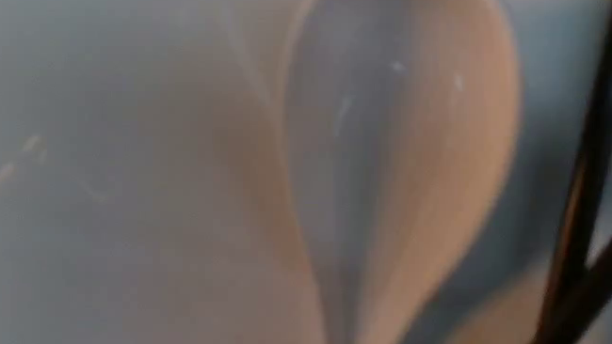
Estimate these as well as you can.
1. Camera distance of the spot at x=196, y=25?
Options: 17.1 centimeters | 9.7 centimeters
17.1 centimeters
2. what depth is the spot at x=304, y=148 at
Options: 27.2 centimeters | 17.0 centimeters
17.0 centimeters
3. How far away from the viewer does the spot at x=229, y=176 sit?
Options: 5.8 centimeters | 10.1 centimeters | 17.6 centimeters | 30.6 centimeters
17.6 centimeters
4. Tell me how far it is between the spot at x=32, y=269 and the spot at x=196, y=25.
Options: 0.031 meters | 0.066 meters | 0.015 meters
0.066 meters
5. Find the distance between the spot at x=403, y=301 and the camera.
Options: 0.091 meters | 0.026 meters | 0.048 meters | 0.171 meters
0.171 meters
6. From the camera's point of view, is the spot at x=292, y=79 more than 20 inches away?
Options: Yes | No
No
